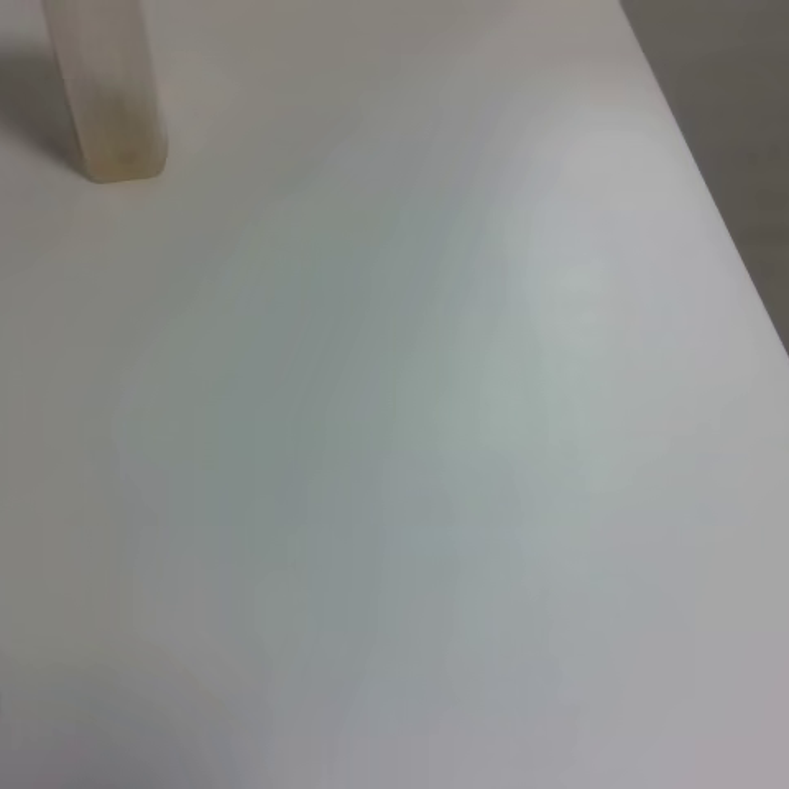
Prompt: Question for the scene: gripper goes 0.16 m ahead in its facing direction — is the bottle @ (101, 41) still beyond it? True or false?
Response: True.

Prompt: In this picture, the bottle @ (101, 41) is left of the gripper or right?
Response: Left.

